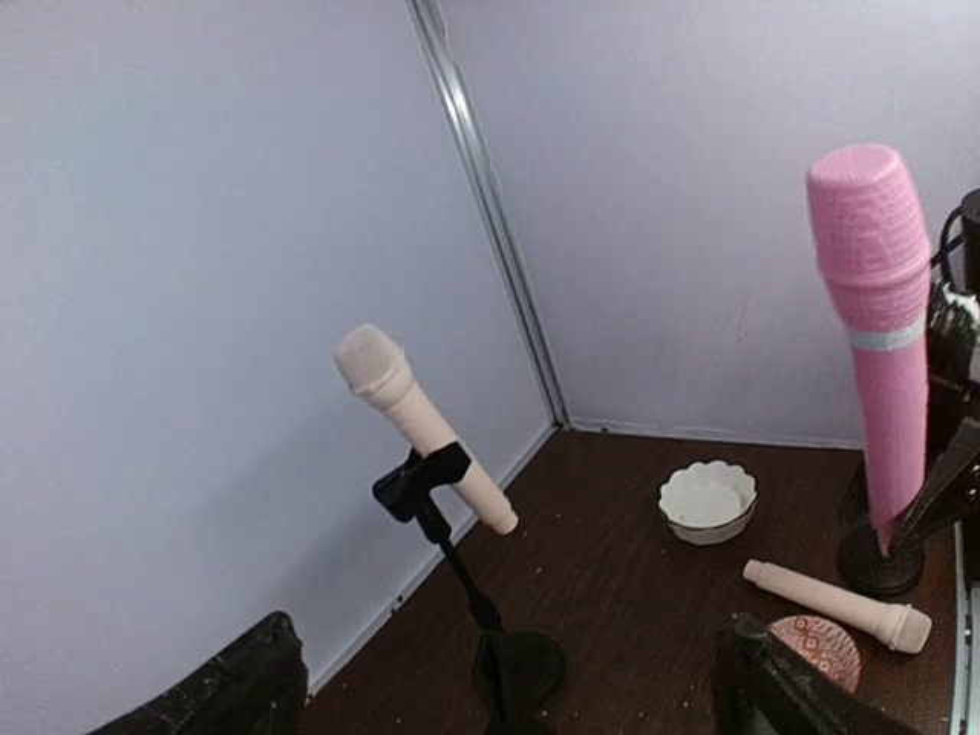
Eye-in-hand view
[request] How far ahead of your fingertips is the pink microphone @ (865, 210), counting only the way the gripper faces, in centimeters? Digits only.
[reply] 7.9
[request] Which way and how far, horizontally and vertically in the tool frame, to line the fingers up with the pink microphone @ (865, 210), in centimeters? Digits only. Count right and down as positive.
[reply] (11.3, -8.3)
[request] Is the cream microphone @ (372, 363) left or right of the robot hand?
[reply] left
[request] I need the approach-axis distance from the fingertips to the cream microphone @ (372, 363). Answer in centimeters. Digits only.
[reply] 26.1
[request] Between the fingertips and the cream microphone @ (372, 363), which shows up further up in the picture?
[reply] the cream microphone @ (372, 363)
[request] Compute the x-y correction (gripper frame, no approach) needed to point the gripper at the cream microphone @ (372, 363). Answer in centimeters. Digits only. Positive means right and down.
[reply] (-9.5, 4.6)
